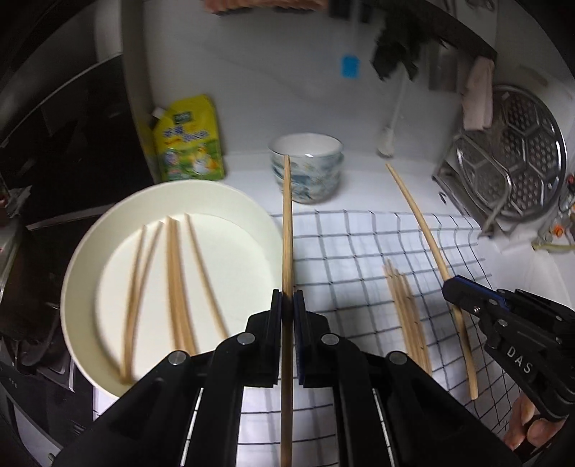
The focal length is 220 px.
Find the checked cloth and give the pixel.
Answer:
[359,252]

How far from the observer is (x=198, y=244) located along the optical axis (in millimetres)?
286

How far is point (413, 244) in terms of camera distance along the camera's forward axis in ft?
1.11

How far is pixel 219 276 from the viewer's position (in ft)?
0.85

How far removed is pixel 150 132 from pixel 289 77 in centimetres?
26.7

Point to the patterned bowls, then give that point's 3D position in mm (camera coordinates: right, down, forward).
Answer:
[309,169], at (32, -103, 305)

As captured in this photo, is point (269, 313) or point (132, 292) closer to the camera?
point (269, 313)

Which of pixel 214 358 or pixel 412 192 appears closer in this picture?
pixel 214 358

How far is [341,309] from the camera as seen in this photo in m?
0.27

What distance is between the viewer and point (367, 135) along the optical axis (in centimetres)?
41.3

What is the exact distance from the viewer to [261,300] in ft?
0.80

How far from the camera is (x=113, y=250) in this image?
0.26 meters

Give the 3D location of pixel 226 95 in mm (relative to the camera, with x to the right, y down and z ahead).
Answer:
(-108, -261, 320)

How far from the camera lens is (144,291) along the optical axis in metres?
0.23

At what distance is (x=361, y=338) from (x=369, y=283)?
0.268ft

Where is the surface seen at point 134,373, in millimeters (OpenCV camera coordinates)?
(-169, 146, 167)

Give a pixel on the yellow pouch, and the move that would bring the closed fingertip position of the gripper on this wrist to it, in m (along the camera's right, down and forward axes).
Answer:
(187,144), offset (-0.187, -0.217, 0.225)

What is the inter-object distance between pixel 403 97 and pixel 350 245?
335 mm

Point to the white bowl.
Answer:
(83,259)

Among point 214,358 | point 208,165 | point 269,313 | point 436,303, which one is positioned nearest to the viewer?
point 214,358

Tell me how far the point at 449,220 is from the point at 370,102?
280 millimetres
